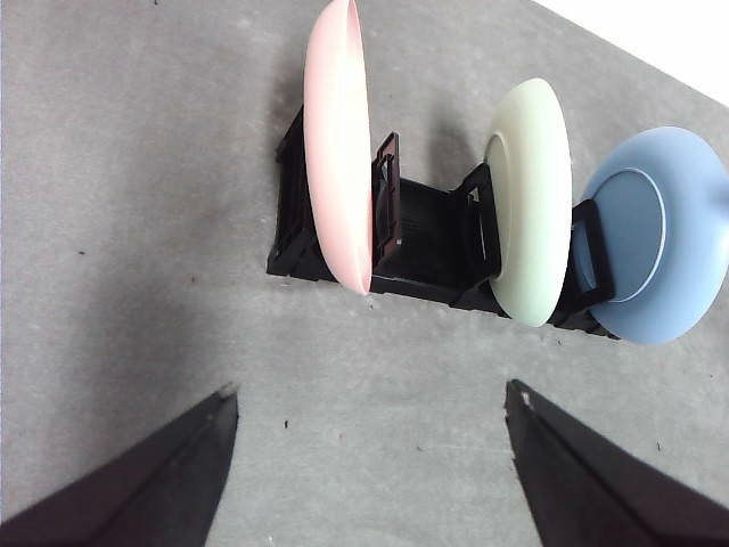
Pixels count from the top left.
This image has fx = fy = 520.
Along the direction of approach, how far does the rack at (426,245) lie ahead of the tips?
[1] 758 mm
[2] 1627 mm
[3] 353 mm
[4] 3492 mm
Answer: 3
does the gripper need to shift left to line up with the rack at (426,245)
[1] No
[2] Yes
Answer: 1
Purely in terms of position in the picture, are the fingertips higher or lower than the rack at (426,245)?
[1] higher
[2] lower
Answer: 2
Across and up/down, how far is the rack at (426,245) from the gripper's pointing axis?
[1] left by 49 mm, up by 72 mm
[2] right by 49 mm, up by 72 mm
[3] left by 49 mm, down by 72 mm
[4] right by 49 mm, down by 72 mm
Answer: 4
